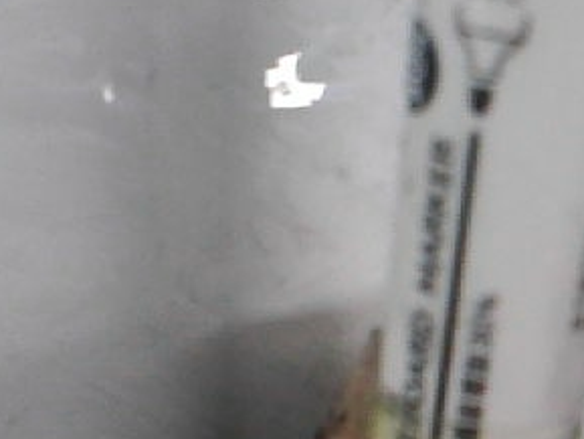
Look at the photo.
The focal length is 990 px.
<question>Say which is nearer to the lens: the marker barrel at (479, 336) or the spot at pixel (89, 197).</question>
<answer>The marker barrel at (479, 336)</answer>
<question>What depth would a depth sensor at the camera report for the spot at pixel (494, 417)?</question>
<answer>~6.7 cm</answer>
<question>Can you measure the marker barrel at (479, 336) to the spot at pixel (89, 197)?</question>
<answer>~5.4 cm</answer>
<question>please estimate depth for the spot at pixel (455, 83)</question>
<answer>~6.2 cm</answer>
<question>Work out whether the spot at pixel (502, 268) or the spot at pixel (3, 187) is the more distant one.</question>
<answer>The spot at pixel (3, 187)</answer>
